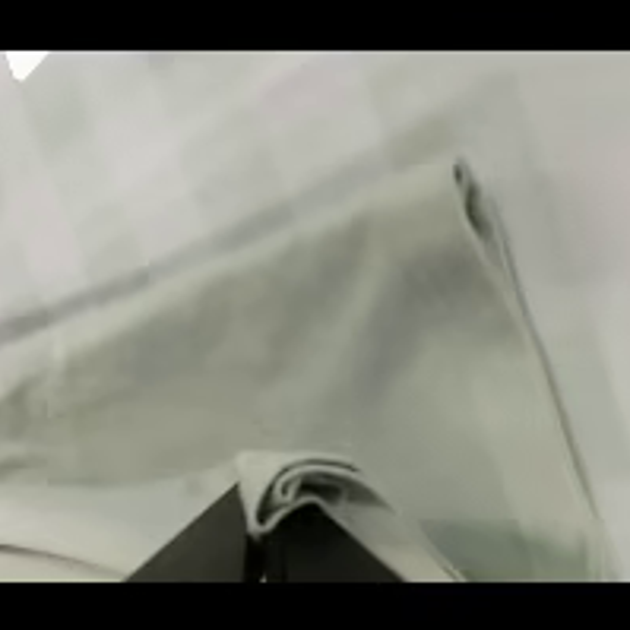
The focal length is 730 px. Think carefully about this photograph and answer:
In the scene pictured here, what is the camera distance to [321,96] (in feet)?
0.730

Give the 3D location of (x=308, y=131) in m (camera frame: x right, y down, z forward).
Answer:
(-0.002, -0.057, 0.228)

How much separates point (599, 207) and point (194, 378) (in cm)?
15.5

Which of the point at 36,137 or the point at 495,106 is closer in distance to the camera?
the point at 495,106

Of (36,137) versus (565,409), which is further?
(36,137)

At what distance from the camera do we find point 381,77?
0.210m

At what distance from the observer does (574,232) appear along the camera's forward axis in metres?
0.189

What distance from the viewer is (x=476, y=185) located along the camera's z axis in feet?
0.659

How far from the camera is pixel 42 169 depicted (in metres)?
0.314

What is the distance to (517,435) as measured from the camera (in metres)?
0.209

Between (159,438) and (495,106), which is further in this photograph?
(159,438)

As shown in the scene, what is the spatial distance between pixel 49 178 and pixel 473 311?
200 millimetres

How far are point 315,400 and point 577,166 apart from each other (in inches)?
4.31

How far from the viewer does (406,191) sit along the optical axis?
0.693ft

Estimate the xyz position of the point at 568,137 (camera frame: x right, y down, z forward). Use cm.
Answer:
(6.1, -4.3, 18.5)

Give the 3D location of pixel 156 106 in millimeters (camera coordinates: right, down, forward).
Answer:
(-57, -76, 264)

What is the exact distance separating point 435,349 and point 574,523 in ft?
0.201

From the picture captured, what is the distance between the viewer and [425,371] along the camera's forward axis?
8.78 inches

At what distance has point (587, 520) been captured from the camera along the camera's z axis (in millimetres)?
203

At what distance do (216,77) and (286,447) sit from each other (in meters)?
0.130

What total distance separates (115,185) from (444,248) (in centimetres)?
14.4
